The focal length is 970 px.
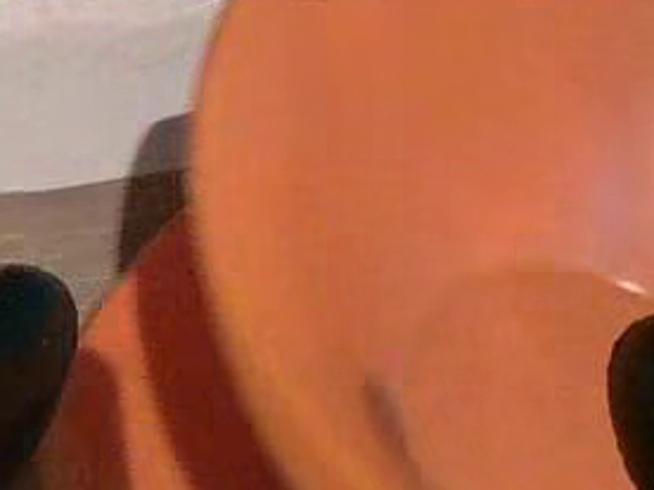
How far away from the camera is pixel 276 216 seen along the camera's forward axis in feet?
0.491

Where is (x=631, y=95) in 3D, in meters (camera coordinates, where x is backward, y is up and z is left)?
(-0.223, 0.034, -0.069)

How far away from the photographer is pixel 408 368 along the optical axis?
0.188 m

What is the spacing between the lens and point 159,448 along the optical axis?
0.534 ft

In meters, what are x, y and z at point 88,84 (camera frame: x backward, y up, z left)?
(-0.256, 0.043, 0.064)

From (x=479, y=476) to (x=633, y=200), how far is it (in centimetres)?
8.0

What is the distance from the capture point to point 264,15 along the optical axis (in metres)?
0.177

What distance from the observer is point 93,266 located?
20.9 centimetres

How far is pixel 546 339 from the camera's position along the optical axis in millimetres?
206

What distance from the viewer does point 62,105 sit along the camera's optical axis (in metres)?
0.247

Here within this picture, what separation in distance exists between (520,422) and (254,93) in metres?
0.083

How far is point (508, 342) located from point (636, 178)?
53 mm

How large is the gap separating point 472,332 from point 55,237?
0.309 ft

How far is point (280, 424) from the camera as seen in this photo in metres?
0.121

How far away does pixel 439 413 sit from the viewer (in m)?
0.185

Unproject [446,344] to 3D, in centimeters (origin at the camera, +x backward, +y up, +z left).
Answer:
(-19.5, -2.0, -2.4)

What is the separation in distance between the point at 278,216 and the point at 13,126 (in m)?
0.114
